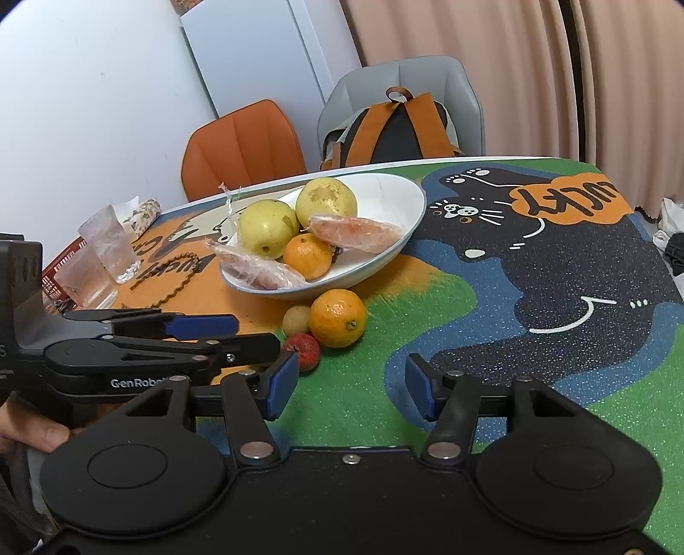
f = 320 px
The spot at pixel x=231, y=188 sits 112.4 cm from the camera.
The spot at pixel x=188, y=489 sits 4.1 cm from the camera.
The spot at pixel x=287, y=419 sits 18.7 cm from the camera.
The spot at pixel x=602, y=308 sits 17.3 cm from the camera.
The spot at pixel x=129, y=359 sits 12.3 cm from the camera.
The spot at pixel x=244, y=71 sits 97.6 cm from the camera.
